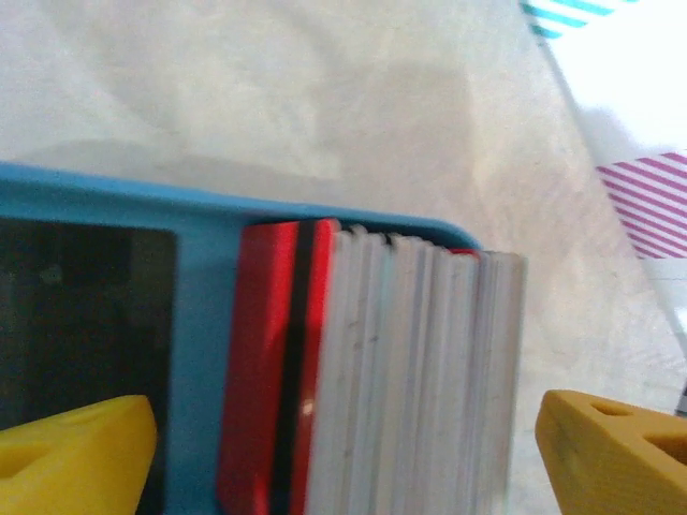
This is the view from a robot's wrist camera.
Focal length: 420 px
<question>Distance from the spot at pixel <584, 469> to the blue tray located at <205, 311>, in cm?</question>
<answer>10.4</answer>
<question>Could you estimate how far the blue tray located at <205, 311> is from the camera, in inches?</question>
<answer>5.1</answer>
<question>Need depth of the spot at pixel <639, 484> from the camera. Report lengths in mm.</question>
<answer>64</answer>
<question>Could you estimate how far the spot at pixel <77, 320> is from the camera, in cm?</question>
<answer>11.1</answer>
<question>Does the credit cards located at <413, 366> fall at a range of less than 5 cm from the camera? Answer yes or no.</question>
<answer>no</answer>
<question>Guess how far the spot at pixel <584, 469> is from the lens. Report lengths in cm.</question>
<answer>7.8</answer>
